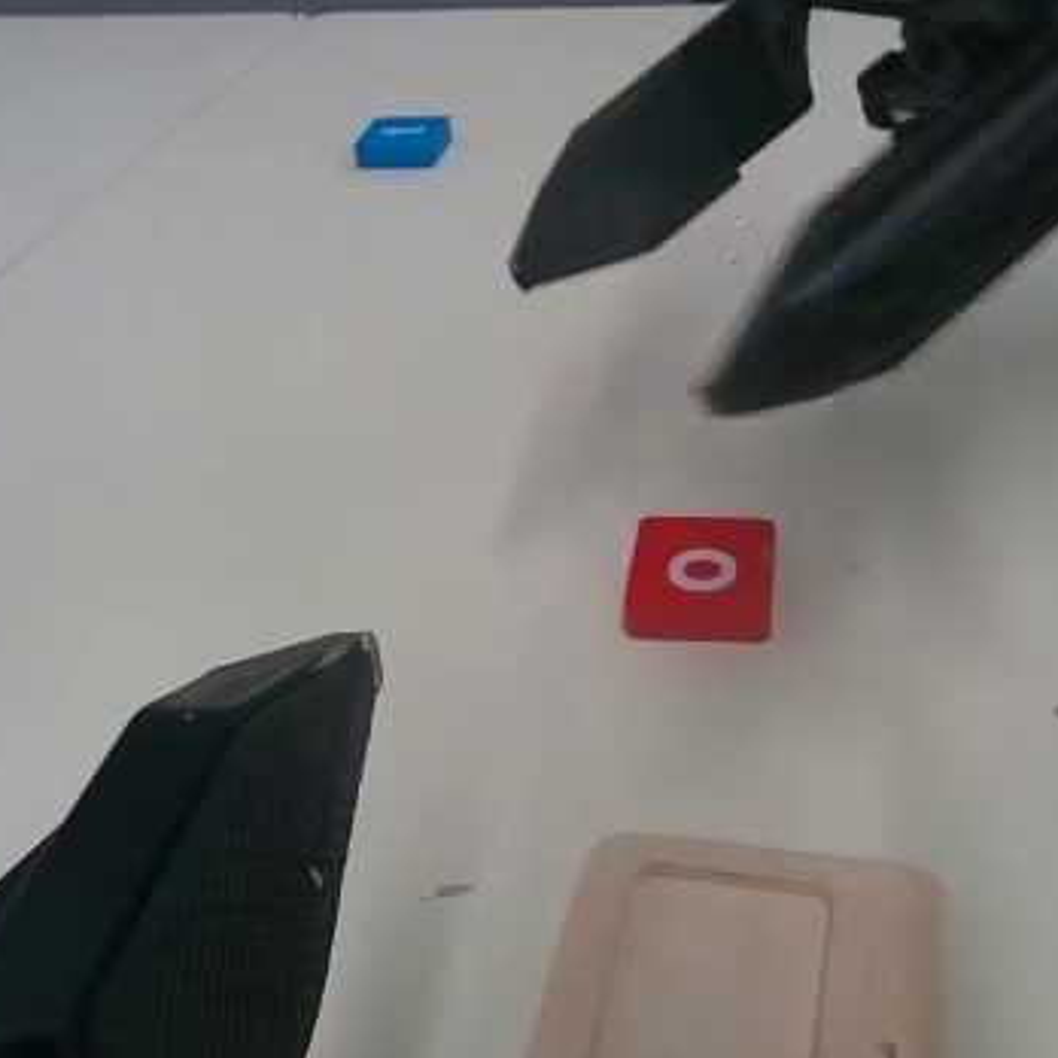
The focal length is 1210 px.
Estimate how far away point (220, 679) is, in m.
0.09
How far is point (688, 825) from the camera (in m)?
0.23
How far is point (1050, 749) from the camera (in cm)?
24.3
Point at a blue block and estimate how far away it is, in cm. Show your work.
Pixel: (399, 138)
Edges: (357, 141), (451, 141)
Size in the image = 451 − 357 = 94 px
Physical size ≈ 3.9 cm
Distance = focal length × physical size / size in the image = 1210 × 3.9 / 94 = 50.2 cm
